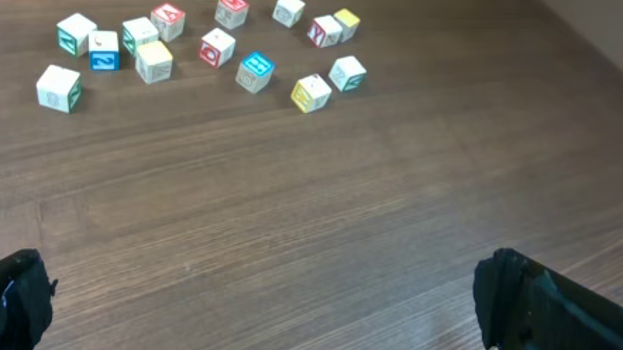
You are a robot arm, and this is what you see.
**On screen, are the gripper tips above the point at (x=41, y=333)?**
Yes.

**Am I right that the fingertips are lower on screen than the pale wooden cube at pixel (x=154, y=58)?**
Yes.

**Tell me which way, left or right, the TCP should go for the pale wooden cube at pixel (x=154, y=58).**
Left for the pale wooden cube at pixel (x=154, y=58).

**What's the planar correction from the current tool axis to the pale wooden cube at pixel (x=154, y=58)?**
Move the gripper 12.5 cm to the left and 9.4 cm down.

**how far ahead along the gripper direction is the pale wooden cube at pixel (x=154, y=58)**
39.6 cm.

